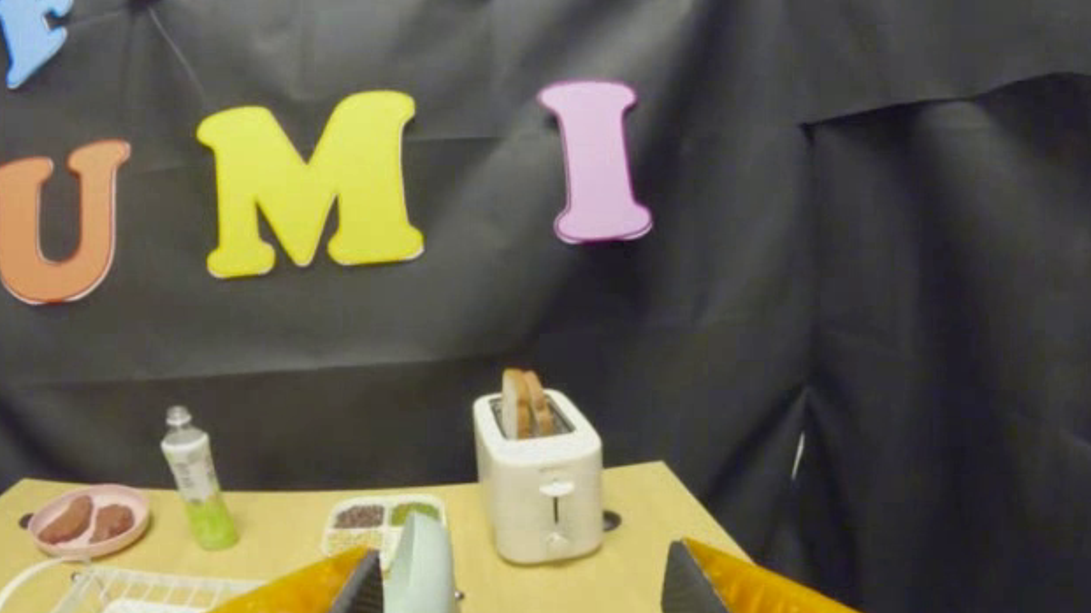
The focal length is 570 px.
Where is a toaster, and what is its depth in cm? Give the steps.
Position in the image: (538, 471)
Edges: (480, 482), (601, 470)
Size in pixels = √((601 − 480)² + (482 − 470)²) = 122 px
True size ≈ 13.0 cm
Depth = focal length × true size / size in pixels = 570 × 13.0 / 122 = 60.7 cm
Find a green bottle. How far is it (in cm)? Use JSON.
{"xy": [187, 448], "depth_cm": 57.2}
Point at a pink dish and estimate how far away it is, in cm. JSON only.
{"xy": [85, 545], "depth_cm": 51.2}
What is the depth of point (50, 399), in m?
0.713
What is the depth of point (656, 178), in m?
0.893
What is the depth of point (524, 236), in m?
0.875
